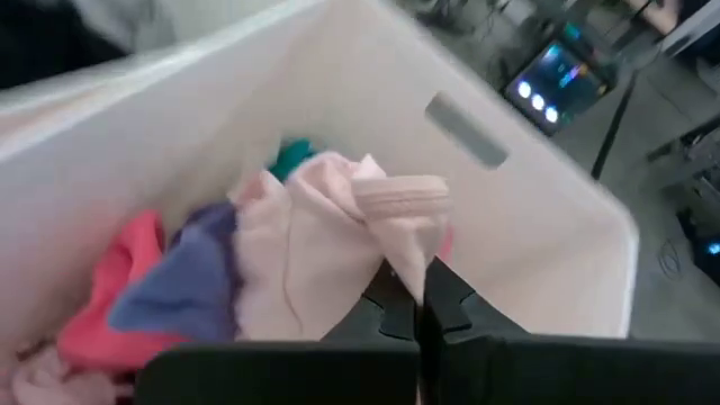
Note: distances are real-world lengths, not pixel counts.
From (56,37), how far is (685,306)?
3.006 meters

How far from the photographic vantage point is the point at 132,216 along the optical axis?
23.3 centimetres

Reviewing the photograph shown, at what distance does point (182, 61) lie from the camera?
0.191 m

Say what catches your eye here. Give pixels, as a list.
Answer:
- ribbed band [401,194]
- pale pink garment [326,243]

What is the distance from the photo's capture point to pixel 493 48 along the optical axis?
8.995 ft

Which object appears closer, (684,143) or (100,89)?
(100,89)

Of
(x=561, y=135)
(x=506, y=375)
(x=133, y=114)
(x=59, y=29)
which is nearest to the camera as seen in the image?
(x=506, y=375)

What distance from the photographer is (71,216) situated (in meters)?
0.188

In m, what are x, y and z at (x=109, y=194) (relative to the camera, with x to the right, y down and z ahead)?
(-0.144, -0.005, 0.204)

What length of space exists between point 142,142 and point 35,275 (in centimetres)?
8.8

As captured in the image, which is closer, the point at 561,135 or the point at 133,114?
the point at 133,114

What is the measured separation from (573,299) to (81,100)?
330 millimetres

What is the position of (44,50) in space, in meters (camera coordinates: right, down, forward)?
(-0.241, -0.116, 0.272)

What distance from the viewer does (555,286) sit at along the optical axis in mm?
301

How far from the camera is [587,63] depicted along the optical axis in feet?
7.041

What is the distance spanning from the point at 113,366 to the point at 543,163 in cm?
31.6

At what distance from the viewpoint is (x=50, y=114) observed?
16.1 cm

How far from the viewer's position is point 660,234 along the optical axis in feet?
8.258
